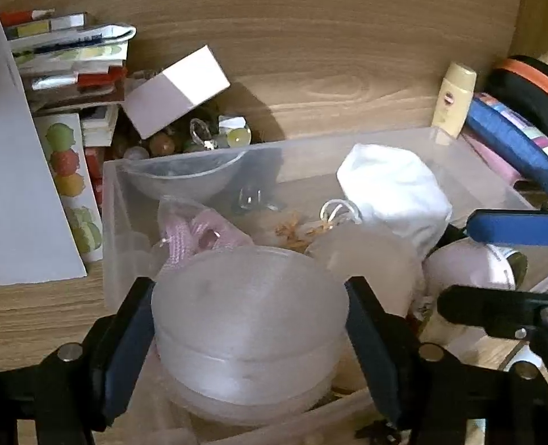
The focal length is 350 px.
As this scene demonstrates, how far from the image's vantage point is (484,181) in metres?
0.226

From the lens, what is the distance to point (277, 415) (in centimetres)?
9.0

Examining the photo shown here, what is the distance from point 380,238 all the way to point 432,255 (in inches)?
1.92

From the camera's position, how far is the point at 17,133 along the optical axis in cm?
13.6

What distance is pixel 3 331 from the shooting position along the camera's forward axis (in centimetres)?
16.8

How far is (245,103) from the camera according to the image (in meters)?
0.314

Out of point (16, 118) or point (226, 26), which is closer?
point (16, 118)

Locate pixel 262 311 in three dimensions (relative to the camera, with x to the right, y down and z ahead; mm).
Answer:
(-3, 25, 95)

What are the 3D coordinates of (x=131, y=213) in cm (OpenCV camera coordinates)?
(-8.3, -0.5, 19.1)

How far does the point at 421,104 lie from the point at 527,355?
0.322 meters

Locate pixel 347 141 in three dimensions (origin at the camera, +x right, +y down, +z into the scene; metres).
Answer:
(0.051, -0.055, 0.230)

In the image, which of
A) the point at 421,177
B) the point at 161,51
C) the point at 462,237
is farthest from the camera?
the point at 161,51

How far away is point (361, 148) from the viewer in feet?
0.706

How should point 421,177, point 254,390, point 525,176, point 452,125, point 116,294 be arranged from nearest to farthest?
1. point 254,390
2. point 116,294
3. point 421,177
4. point 525,176
5. point 452,125

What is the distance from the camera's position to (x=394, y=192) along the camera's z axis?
0.210 metres

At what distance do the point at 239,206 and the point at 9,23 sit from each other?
0.227m

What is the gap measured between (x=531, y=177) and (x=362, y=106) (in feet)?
0.686

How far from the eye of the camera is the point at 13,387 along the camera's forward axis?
60 millimetres

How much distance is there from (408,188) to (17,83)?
22.8 centimetres

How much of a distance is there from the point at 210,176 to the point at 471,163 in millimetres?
194

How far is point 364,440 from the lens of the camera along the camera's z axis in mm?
154

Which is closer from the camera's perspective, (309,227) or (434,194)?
(434,194)

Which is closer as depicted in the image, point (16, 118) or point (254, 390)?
point (254, 390)
